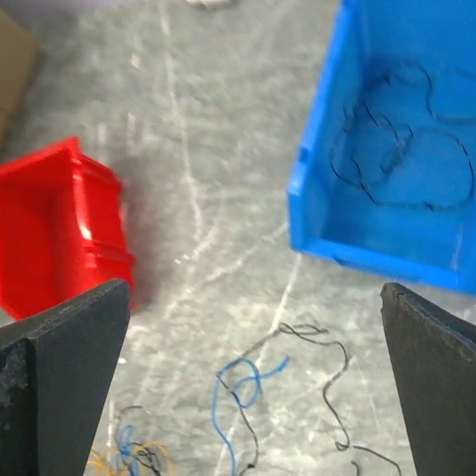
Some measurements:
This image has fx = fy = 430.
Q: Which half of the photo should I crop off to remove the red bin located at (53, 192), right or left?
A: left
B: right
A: A
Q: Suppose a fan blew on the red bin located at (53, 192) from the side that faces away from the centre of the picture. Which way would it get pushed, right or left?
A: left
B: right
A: B
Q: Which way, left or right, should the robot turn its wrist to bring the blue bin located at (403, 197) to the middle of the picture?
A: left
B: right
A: B
